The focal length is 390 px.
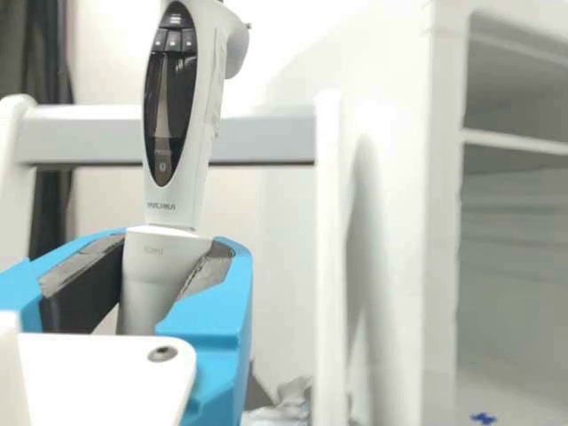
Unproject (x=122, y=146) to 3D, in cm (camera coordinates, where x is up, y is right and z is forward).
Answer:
(5.5, -13.7, 32.2)

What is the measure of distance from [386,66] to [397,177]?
92 mm

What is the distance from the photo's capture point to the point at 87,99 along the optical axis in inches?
46.82

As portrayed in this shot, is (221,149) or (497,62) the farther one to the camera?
(497,62)

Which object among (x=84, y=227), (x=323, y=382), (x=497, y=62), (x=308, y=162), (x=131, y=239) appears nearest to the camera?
(x=131, y=239)

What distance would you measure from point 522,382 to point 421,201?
368 millimetres

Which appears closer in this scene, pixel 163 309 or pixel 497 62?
pixel 163 309

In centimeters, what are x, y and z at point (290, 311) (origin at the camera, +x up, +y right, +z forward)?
(-12.1, 0.4, 46.9)

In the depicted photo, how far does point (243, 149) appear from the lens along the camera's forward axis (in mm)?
315

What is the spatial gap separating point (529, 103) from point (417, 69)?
1.059ft

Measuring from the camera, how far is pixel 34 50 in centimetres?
108.0

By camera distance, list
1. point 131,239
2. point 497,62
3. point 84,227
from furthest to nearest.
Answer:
point 84,227
point 497,62
point 131,239

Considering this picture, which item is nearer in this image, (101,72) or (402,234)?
(402,234)

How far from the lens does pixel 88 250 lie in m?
0.111

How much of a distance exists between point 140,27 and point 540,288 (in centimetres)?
122.3

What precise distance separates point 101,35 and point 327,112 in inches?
45.65

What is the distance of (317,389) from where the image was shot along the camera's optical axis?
272mm

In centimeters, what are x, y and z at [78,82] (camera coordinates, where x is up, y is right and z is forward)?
(39.9, -63.7, 119.3)

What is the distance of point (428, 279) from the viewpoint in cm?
27.8

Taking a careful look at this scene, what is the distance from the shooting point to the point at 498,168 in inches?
19.60

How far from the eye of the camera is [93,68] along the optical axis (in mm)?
1190

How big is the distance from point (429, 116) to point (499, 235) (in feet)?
1.152

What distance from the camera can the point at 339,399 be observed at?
267 mm
